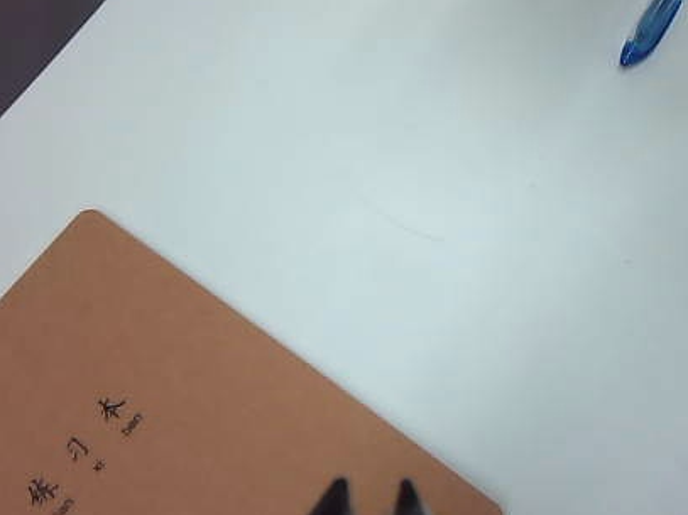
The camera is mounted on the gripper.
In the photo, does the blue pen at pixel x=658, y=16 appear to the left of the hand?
Nope
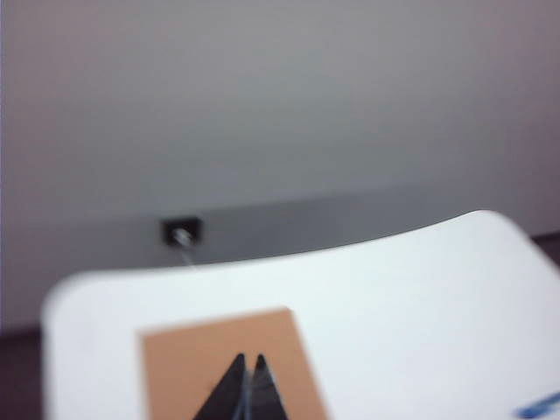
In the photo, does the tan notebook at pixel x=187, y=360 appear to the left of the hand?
Yep
